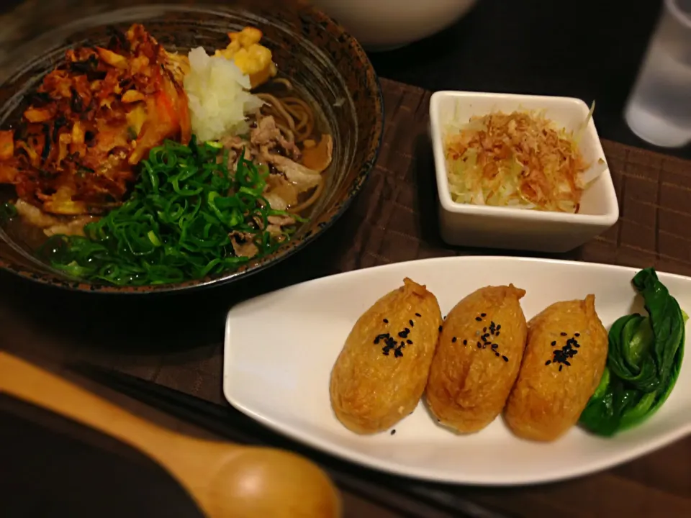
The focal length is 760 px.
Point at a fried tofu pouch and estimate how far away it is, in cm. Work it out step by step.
Pixel: (386, 360)
Edges: (353, 431), (423, 285)
Span in the image = √((423 − 353)² + (431 − 285)²) = 162 px
Actual span ≈ 7.1 cm
Distance = focal length × actual span ÷ span in the image = 760 × 7.1 ÷ 162 = 33.3 cm
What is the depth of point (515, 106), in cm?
42.7
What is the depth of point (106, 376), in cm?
34.7
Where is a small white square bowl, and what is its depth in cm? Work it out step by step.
Pixel: (510, 218)
Edges: (430, 111), (594, 237)
Span in the image = √((594 − 430)² + (237 − 111)²) = 207 px
Actual span ≈ 10.5 cm
Distance = focal length × actual span ÷ span in the image = 760 × 10.5 ÷ 207 = 38.6 cm
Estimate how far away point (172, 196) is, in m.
0.366
